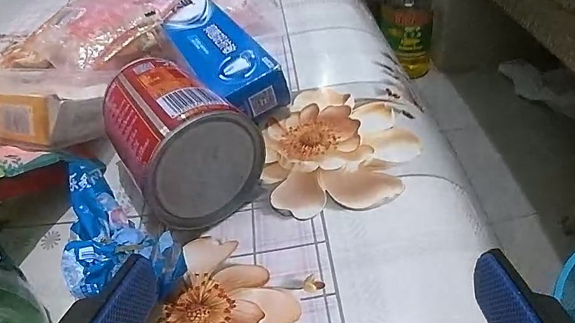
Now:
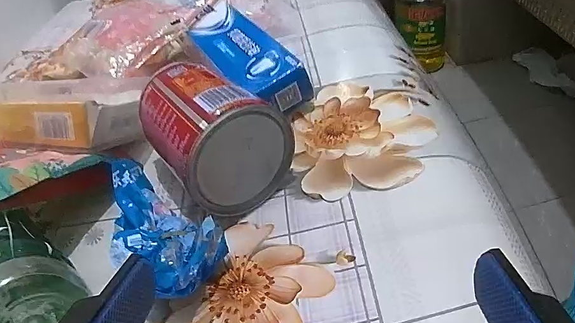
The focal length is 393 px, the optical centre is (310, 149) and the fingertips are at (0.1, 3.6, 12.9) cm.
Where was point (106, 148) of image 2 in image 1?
[68, 145]
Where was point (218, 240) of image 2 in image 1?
[177, 257]
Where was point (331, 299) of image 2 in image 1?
out of view
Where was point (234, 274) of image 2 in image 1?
[193, 294]
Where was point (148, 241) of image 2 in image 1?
[100, 256]
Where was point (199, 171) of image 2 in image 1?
[159, 179]
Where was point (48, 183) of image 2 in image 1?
[3, 182]
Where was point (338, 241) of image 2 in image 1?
[306, 265]
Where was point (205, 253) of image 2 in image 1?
[163, 269]
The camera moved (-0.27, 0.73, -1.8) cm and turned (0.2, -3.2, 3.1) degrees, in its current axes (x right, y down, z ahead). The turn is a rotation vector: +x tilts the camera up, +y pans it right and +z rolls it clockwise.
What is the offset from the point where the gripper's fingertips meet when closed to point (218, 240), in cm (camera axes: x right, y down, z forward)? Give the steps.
In image 1: (177, 257)
Lens distortion: too large to triangulate
Depth ~ 17.7 cm
Right of the camera ~ -4.3 cm
Down from the camera ~ 4.3 cm
From the fingertips = (right, down, depth) - fingertips = (-4.3, 4.3, 17.7) - (0.1, 3.6, 12.9) = (-4.4, 0.7, 4.8) cm
Would the fingertips close on that exact spot? no
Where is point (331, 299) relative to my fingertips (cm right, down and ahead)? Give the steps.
In image 1: out of view, so can't triangulate
Depth ~ 16.9 cm
Right of the camera ~ 1.0 cm
Down from the camera ~ 6.8 cm
From the fingertips = (right, down, depth) - fingertips = (1.0, 6.8, 16.9) - (0.1, 3.6, 12.9) = (0.9, 3.2, 4.0) cm
Would the fingertips close on that exact spot? no
